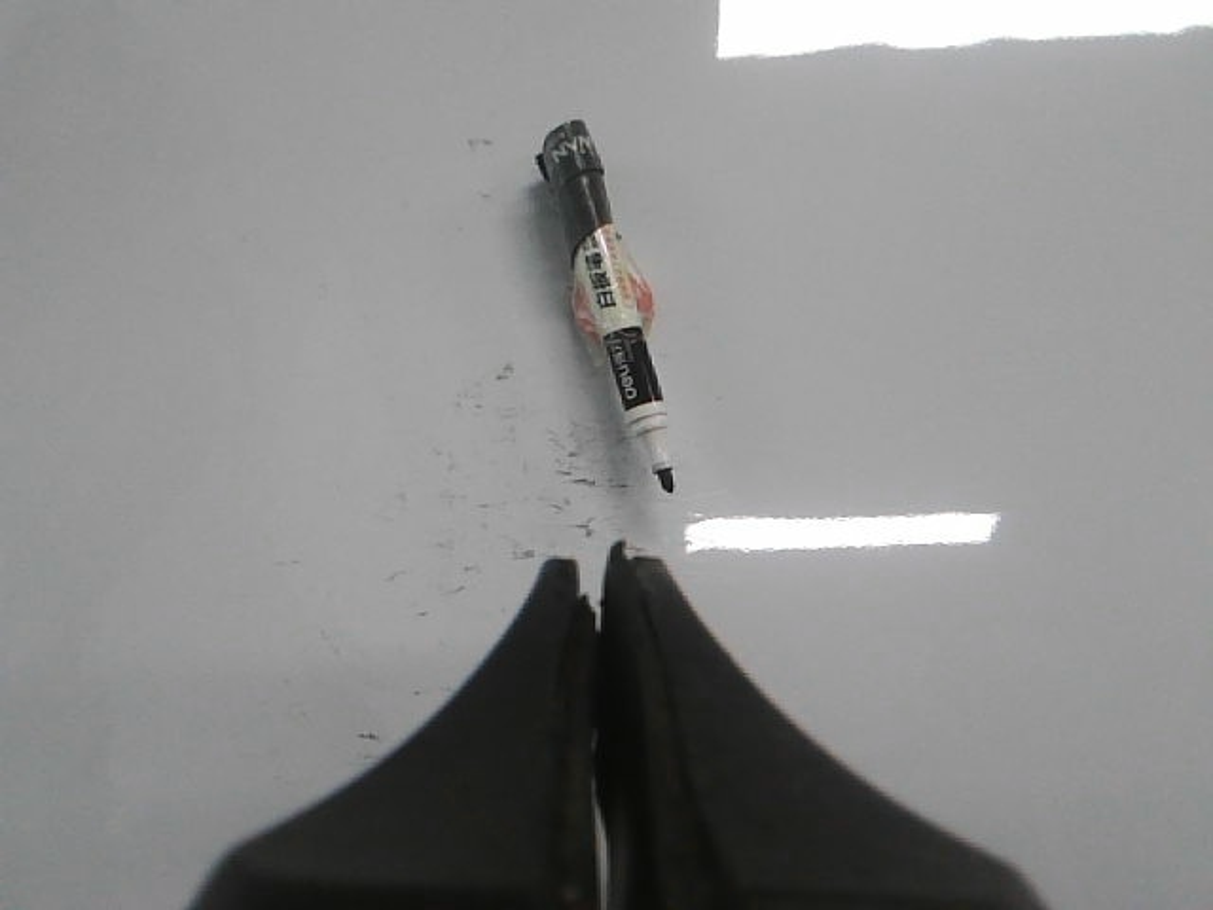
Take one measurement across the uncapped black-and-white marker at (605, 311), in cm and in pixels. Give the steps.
Physical span: about 2.9 cm
Endpoints: (576, 323), (651, 295)
Span in the image = sqrt((651 - 576)^2 + (323 - 295)^2) = 80 px
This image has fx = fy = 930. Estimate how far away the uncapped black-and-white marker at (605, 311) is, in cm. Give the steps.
Distance = focal length * physical span / span in the image = 930 * 2.9 / 80 = 33.7 cm
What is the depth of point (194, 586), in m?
0.335
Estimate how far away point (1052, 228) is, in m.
0.350
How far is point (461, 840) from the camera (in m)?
0.059
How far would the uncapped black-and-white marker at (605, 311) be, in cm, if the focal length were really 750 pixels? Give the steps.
Distance = focal length * physical span / span in the image = 750 * 2.9 / 80 = 27.2 cm
